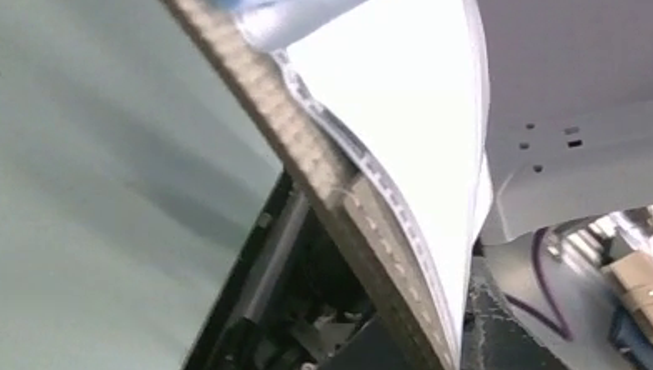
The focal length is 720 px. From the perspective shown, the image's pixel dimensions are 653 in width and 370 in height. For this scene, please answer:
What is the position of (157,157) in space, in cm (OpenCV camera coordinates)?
(-10.5, -1.8, 49.0)

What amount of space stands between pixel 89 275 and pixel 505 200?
23.3 cm

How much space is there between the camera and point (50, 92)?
1.518 feet

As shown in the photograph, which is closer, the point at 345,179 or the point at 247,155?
the point at 345,179

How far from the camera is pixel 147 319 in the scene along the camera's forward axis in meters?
0.43

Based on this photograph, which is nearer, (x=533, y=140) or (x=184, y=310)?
(x=533, y=140)

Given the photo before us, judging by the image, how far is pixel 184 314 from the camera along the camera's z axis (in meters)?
0.44

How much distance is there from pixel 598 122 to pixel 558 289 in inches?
14.71

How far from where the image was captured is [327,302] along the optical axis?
488 millimetres

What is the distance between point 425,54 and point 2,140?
0.37 m

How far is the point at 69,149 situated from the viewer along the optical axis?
45.1 centimetres

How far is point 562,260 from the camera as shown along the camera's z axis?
77.1cm

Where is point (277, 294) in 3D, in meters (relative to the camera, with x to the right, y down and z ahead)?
(-0.029, 0.071, 0.480)

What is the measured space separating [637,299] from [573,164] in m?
0.46

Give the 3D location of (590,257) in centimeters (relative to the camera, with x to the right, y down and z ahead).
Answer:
(31.6, 8.7, 81.9)

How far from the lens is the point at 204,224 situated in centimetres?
48.5

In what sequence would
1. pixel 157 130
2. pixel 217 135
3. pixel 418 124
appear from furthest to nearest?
pixel 217 135 > pixel 157 130 > pixel 418 124

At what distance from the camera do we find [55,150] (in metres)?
0.44

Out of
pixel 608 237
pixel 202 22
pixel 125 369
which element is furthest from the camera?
pixel 608 237

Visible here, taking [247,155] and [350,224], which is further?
[247,155]

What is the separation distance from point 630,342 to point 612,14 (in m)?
0.36

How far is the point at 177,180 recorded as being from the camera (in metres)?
0.49

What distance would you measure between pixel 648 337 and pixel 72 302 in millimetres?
624
